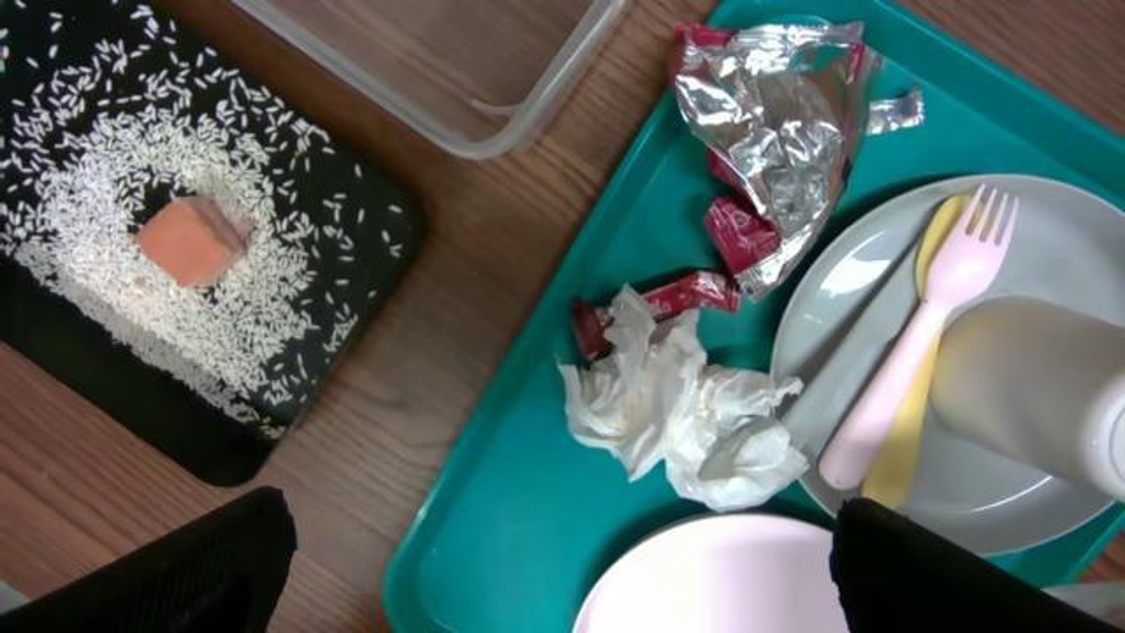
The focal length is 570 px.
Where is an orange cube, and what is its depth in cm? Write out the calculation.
Position in the image: (190, 238)
Opposite edges: (163, 270), (221, 213)
Size in the image = √((221 - 163)² + (270 - 213)²) = 81 px
True size ≈ 4.0 cm
Distance from the camera = focal length · true size / size in the image = 570 · 4.0 / 81 = 28.1 cm
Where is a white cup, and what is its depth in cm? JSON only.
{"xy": [1055, 387], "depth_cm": 21.7}
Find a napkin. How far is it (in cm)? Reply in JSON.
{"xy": [677, 405], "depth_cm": 25.0}
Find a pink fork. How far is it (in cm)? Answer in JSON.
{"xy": [914, 334], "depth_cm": 27.0}
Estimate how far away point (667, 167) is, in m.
0.279
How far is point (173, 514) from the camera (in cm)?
34.3
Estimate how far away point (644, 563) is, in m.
0.312
